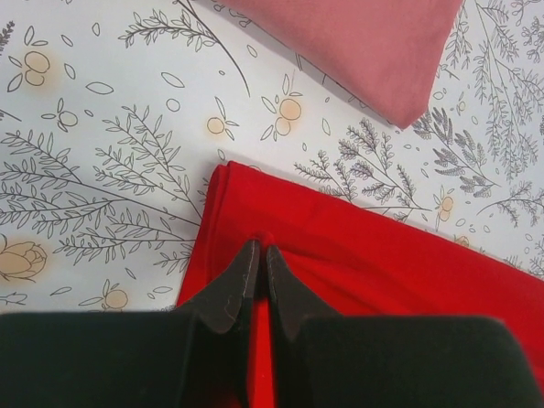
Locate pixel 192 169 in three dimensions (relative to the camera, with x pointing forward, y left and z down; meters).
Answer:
(0.176, 0.039, -0.017)

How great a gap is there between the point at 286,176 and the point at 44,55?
0.123 metres

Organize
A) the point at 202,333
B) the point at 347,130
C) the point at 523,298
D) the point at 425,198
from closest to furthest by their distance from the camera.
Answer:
the point at 202,333 → the point at 347,130 → the point at 425,198 → the point at 523,298

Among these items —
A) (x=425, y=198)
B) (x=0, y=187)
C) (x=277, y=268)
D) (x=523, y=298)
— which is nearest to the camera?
(x=277, y=268)

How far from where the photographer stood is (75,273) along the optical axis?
0.529ft

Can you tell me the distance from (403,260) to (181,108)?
167mm

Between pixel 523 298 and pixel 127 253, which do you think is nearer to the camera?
pixel 127 253

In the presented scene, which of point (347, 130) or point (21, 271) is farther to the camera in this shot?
point (347, 130)

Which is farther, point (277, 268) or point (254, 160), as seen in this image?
point (254, 160)

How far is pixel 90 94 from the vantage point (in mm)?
153

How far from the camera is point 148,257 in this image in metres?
0.174

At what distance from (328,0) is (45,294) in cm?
18.2

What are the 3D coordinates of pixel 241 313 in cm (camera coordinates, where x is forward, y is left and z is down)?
(7.9, 0.7, 2.4)

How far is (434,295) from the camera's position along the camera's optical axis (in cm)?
25.5

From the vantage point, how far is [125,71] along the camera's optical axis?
157 mm

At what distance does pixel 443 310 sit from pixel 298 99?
18.7 cm

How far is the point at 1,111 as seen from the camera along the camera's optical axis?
14.1cm

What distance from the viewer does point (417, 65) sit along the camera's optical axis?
0.646 feet

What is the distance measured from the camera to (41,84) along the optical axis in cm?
14.5

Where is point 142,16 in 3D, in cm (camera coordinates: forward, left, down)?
(15.7, 5.7, -8.3)

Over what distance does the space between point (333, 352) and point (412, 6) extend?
208 millimetres

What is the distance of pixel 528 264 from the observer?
1.007 feet

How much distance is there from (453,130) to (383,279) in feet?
0.368
